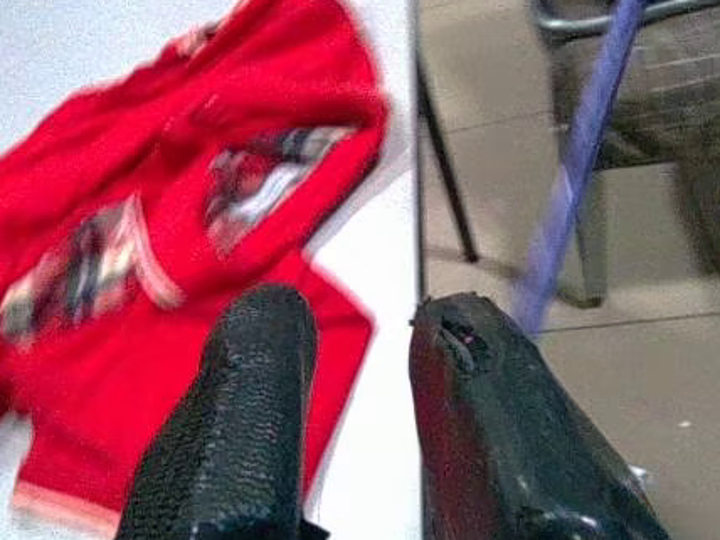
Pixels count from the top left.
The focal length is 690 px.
### Estimate the camera's range to the point at 397,315. Report lengths in inches. Number only.
12.6

### Estimate the camera's range to the point at 110,291. Report lengths in inches. Number only.
15.0

### Estimate the camera's range to the point at 697,249. Report lengths in inches. Number only.
43.4

